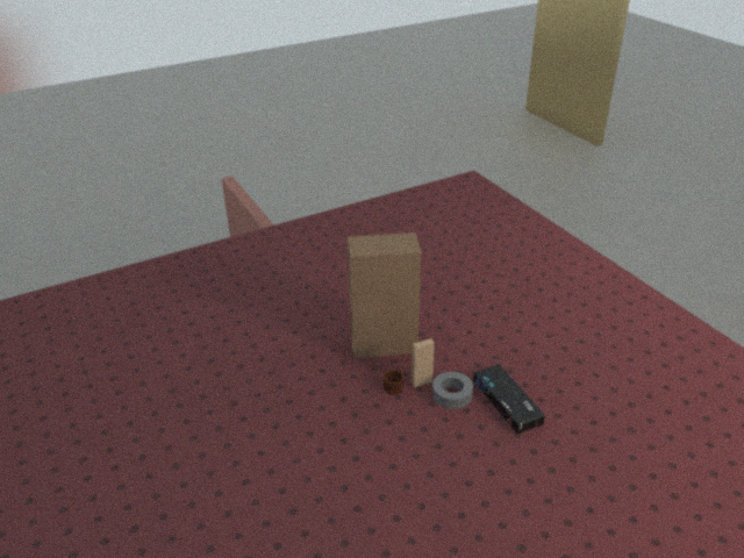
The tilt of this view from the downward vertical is 55 deg.
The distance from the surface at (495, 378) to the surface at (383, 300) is 20.0 cm.
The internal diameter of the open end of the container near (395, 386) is 2.6 cm.
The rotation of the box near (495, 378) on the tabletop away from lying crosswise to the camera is 66 deg.
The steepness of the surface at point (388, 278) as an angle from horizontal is 90 deg.
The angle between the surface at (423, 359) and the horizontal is 90 deg.
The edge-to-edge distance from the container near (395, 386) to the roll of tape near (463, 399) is 4.2 cm.
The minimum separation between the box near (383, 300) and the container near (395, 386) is 5.6 cm.
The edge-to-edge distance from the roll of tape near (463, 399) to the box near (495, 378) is 1.3 cm.
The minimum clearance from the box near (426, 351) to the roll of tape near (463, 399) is 0.9 cm.
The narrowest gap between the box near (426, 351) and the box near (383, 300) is 5.9 cm.
